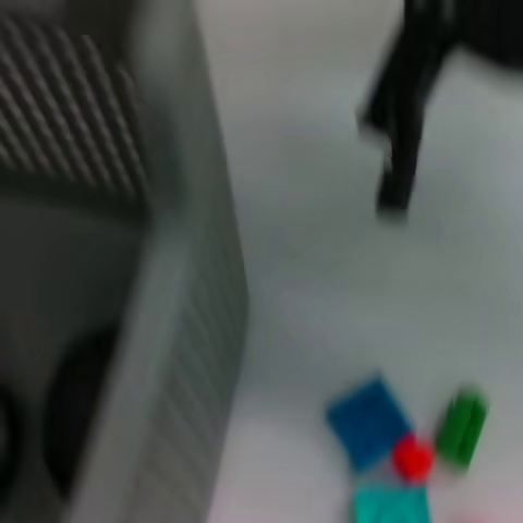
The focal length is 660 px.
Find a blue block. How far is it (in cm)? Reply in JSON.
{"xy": [365, 418], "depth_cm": 30.8}
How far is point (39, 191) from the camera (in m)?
0.34
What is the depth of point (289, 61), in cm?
41.5
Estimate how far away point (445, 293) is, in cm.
34.9
